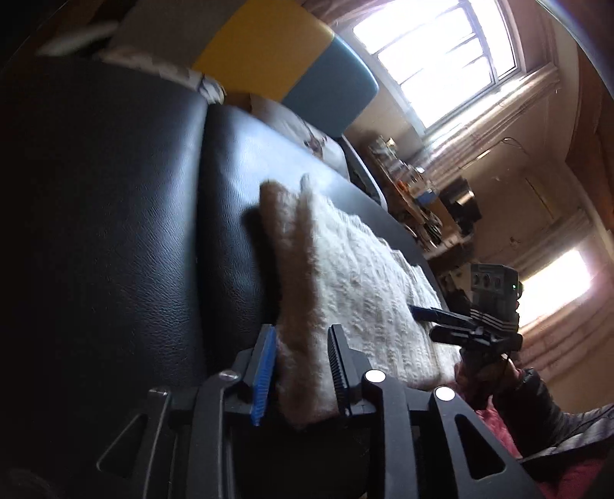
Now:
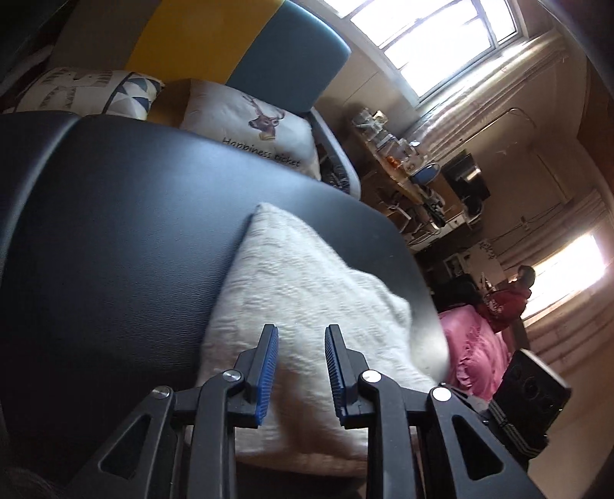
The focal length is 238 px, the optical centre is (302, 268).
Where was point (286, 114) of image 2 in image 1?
[327, 138]
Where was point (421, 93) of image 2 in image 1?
[427, 125]
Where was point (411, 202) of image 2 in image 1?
[415, 221]
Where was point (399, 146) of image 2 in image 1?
[408, 171]
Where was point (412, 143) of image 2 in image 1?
[418, 169]
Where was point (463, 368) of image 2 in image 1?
hidden
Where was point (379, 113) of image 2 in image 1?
[391, 141]
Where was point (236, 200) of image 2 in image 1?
[342, 198]
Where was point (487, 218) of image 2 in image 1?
[478, 239]
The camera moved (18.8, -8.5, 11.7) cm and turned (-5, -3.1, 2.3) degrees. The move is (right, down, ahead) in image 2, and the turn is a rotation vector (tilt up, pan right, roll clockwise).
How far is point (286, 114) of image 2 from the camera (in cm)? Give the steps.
Same point in image 1: (327, 138)
Lens distortion: too large to triangulate
Depth by eye ≈ 72.5 cm
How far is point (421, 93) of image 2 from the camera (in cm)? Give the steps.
Same point in image 1: (427, 125)
Lens distortion: too large to triangulate
Depth by eye ≈ 118.1 cm
